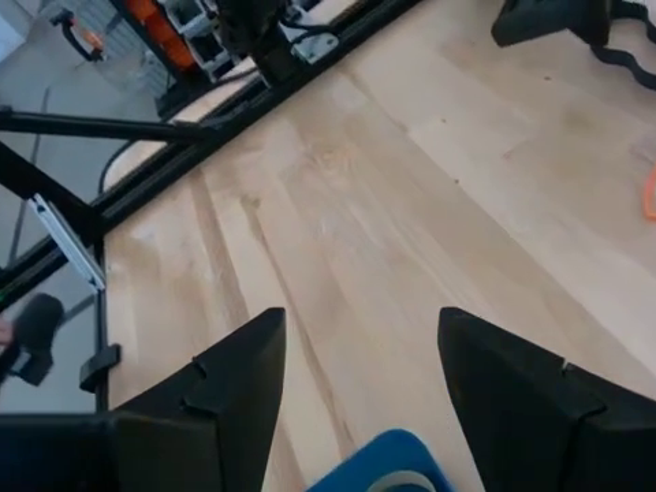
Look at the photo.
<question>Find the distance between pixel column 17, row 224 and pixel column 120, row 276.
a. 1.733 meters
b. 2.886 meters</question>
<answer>b. 2.886 meters</answer>
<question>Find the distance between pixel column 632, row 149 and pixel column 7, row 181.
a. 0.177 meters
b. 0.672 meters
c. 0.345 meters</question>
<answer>b. 0.672 meters</answer>
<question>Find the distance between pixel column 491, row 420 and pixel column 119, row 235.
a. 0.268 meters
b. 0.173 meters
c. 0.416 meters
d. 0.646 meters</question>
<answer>d. 0.646 meters</answer>
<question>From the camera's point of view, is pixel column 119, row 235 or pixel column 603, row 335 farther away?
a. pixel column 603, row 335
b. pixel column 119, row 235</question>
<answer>b. pixel column 119, row 235</answer>
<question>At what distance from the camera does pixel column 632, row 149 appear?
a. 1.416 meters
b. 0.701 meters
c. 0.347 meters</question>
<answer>c. 0.347 meters</answer>
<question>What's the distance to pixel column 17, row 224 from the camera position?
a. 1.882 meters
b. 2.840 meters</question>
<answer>b. 2.840 meters</answer>
